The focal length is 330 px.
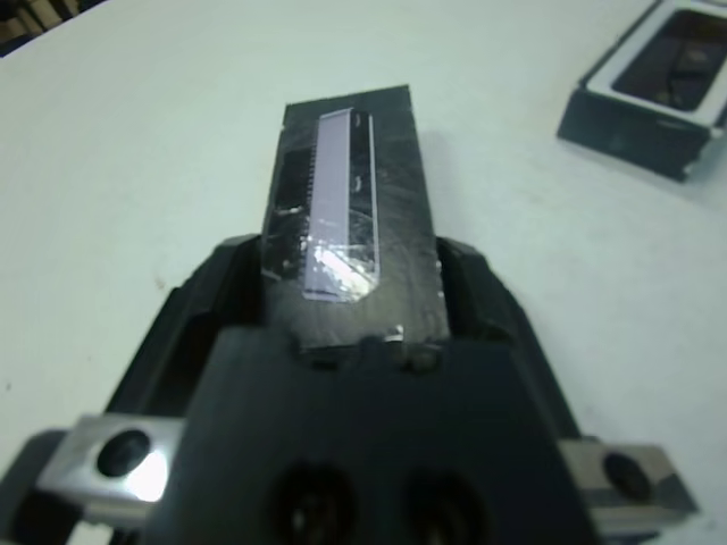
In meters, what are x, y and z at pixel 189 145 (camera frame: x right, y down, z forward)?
(-0.099, -0.082, 0.214)

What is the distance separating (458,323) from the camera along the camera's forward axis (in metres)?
0.086

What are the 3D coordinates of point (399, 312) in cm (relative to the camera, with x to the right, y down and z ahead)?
(1.4, 1.0, 8.6)

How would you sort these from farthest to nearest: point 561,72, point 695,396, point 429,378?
point 561,72, point 695,396, point 429,378

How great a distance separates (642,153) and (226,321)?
0.169m

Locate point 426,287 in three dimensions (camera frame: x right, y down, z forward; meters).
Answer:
(0.022, 0.004, 0.088)

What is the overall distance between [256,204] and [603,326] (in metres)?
0.155

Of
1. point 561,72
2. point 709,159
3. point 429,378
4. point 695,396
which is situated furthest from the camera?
point 561,72

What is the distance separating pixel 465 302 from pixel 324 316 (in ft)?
0.120

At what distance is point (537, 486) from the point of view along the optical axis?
0.134ft

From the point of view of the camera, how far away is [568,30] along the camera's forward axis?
0.648 ft

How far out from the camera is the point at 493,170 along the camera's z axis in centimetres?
15.3

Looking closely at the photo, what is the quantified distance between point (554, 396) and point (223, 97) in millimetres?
261

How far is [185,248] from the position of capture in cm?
16.8

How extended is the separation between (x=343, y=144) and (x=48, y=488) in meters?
0.121

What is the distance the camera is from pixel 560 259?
12.5 cm

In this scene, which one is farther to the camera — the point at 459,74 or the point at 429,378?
the point at 459,74

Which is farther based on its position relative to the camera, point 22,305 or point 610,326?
point 22,305

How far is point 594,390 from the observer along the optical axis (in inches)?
4.00

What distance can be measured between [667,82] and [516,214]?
78mm

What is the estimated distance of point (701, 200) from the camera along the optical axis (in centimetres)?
12.5

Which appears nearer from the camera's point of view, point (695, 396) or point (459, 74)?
point (695, 396)

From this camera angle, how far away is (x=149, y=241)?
0.578 feet
